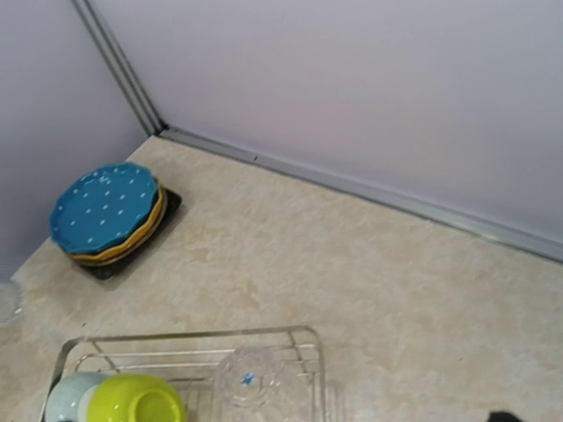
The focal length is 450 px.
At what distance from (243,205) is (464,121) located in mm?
367

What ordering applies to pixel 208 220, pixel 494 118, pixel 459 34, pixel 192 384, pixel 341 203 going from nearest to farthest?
pixel 459 34, pixel 494 118, pixel 192 384, pixel 341 203, pixel 208 220

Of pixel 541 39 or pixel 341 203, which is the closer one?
pixel 541 39

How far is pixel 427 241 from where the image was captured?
1.911 feet

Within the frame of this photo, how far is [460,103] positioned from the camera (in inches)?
18.89

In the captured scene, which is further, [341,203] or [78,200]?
[78,200]

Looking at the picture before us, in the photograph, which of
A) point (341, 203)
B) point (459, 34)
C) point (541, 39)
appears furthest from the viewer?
point (341, 203)

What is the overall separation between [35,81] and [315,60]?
0.53m

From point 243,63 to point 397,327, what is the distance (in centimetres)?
43.2

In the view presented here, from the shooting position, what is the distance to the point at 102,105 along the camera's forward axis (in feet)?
2.87

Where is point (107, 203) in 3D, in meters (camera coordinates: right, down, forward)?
(-0.286, -0.013, 0.731)

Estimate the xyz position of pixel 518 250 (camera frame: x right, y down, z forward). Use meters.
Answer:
(0.310, 0.050, 0.535)

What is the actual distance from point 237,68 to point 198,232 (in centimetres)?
26.5

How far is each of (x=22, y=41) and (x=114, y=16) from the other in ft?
0.57

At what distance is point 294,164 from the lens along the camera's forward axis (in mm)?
758

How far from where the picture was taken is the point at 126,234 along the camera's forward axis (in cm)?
66.2

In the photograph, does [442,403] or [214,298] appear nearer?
[442,403]

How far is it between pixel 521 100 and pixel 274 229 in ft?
1.26

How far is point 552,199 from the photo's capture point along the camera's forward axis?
0.49 m

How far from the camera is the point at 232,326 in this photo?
57.8 cm

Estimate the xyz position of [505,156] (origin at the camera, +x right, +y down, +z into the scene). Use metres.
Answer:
(0.268, -0.065, 0.492)

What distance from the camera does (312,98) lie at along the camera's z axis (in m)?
0.62

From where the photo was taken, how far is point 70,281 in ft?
2.34
